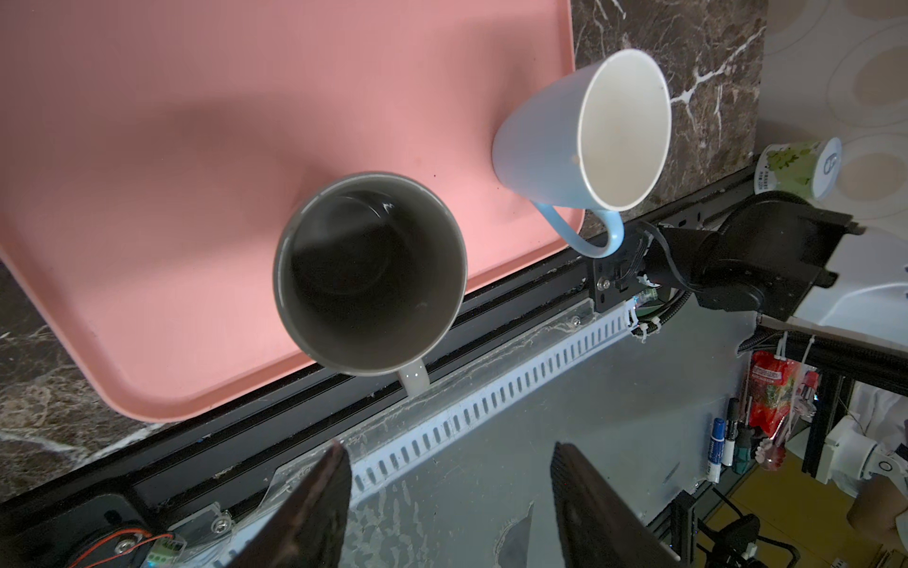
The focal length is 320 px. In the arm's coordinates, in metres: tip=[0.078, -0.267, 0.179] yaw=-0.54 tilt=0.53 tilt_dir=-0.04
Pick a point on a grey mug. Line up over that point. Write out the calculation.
Grey mug: at (370, 263)
Where the gripper would land: (394, 380)
Gap right in the picture ≈ 0.018 m (measured parallel to the ground, though from here the point appears left of the landing spot)
Gap up in the picture ≈ 0.032 m
Picture right, in the arm's axes = (cos(yaw), sin(yaw)) = (cos(-0.54), sin(-0.54)) = (0.858, -0.514)
Picture up, in the arm's axes = (-sin(yaw), cos(yaw)) = (0.514, 0.858)
Move = gap right × picture right + gap up × picture up = 0.018 × (0.858, -0.514) + 0.032 × (0.514, 0.858) = (0.032, 0.018) m
Goal = tip + move = (0.078, -0.267) + (0.032, 0.018) = (0.110, -0.249) m
Length of the move = √(0.032² + 0.018²) = 0.037 m
Lined up to begin with (within 0.02 m)? 0.037 ≥ 0.02, so no
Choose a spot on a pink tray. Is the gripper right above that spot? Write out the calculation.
Pink tray: at (181, 115)
Where the gripper would land: (394, 380)
Gap right in the picture ≈ -0.081 m
Gap up in the picture ≈ 0.118 m
Picture right, in the arm's axes = (cos(yaw), sin(yaw)) = (cos(-0.54), sin(-0.54)) = (0.858, -0.514)
Picture up, in the arm's axes = (-sin(yaw), cos(yaw)) = (0.514, 0.858)
Move = gap right × picture right + gap up × picture up = -0.081 × (0.858, -0.514) + 0.118 × (0.514, 0.858) = (-0.009, 0.143) m
Goal = tip + move = (0.078, -0.267) + (-0.009, 0.143) = (0.069, -0.124) m
Length of the move = √((-0.009)² + 0.143²) = 0.143 m
Lined up (within 0.02 m)? 0.143 ≥ 0.02, so no
